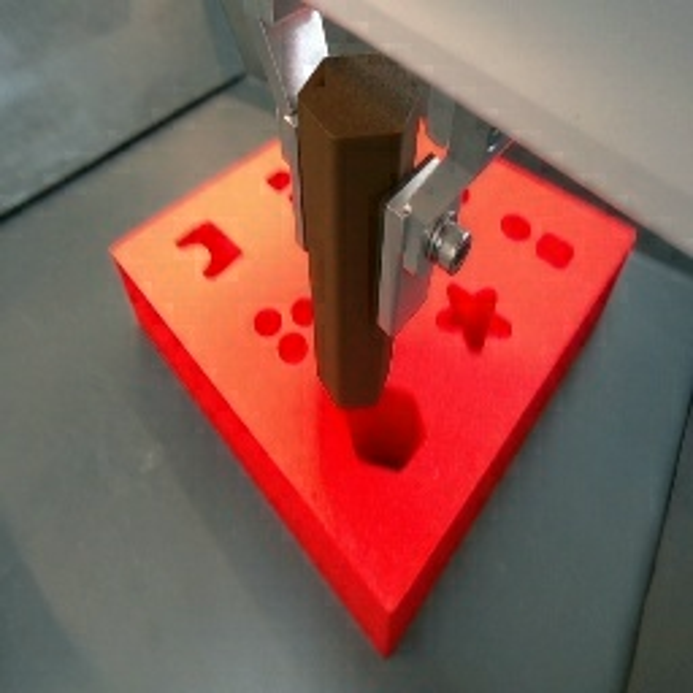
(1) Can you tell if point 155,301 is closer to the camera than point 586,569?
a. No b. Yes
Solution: a
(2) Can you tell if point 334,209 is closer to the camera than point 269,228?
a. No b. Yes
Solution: b
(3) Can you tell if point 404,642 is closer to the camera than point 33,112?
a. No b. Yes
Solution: b
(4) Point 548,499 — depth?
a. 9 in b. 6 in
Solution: a
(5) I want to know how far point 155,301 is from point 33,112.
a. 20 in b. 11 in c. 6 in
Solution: b
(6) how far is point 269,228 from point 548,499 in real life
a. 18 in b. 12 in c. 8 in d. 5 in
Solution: c
